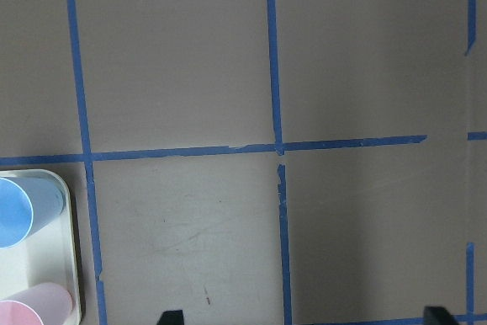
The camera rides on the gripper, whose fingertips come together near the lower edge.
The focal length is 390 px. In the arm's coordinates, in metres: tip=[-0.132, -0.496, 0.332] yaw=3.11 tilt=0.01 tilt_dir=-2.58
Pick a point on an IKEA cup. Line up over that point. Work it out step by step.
IKEA cup: pixel (34, 313)
Where the gripper would land: (278, 195)
Offset right in the image ~ -0.293 m
Offset up in the image ~ -0.130 m
Image right, in the arm's axes = (cos(yaw), sin(yaw)) = (cos(3.11), sin(3.11)) = (-1.000, 0.032)
Image up, in the arm's axes = (-sin(yaw), cos(yaw)) = (-0.032, -1.000)
Move = offset right * image right + offset up * image up = -0.293 * (-1.000, 0.032) + (-0.130) * (-0.032, -1.000) = (0.297, 0.121) m
Goal = tip + move = (-0.132, -0.496) + (0.297, 0.121) = (0.165, -0.375) m
Distance to move = sqrt(0.297**2 + 0.121**2) = 0.321 m
Lined up before moving (within 0.02 m)? 0.321 >= 0.02, so no
